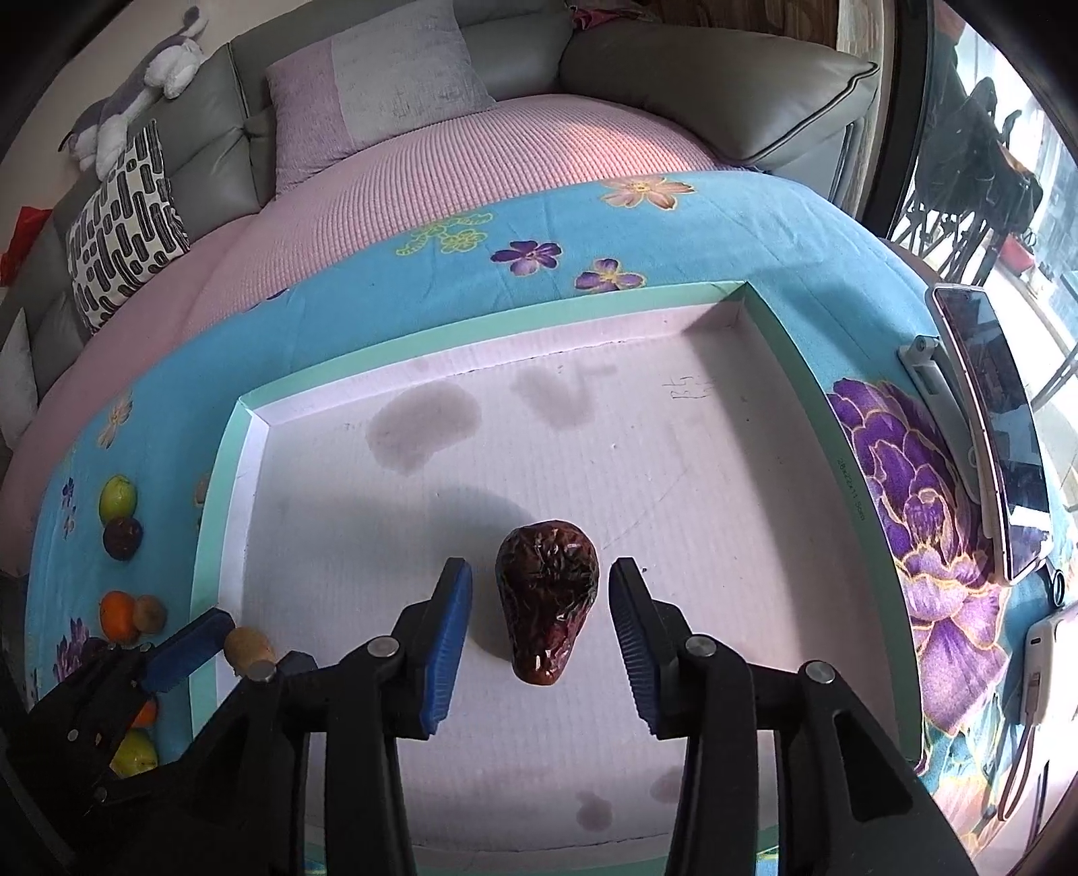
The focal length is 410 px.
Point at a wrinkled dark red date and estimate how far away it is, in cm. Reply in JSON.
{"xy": [548, 600], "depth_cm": 12.4}
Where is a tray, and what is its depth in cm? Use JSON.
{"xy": [775, 317], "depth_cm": 16.1}
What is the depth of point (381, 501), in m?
0.181
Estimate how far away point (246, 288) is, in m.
0.351
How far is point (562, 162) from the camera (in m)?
0.348
